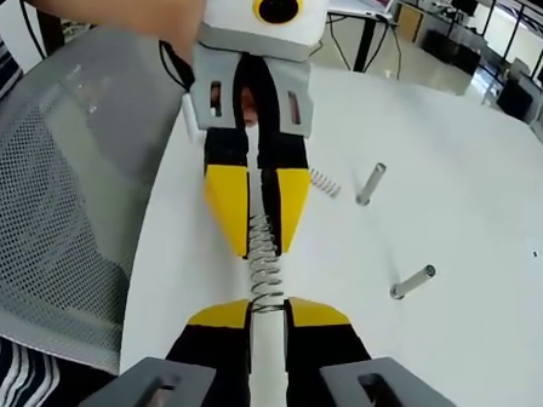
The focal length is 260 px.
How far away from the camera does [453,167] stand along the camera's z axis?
353 mm

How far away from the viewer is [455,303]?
0.710 ft

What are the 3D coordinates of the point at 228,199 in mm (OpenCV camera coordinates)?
(-22, -2, 128)

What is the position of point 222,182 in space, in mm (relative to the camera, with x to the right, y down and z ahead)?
(-25, -11, 128)

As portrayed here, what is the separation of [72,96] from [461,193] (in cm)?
53.5

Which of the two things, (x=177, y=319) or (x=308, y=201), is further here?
(x=308, y=201)

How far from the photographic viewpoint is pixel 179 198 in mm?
266

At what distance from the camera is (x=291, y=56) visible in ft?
0.49

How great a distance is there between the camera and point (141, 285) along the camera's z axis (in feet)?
0.67

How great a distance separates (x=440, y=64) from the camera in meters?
3.25

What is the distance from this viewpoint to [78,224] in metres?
0.20

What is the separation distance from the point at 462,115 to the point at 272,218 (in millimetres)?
636

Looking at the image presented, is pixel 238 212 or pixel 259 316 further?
pixel 259 316

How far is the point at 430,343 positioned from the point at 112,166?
397 millimetres

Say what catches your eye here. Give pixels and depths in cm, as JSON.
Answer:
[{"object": "loose spring", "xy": [324, 183], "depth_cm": 29.5}]

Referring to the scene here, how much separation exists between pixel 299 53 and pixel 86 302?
0.26 metres

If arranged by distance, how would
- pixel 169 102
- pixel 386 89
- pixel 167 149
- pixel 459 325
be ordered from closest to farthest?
pixel 459 325
pixel 167 149
pixel 169 102
pixel 386 89

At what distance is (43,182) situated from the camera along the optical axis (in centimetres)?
16.3
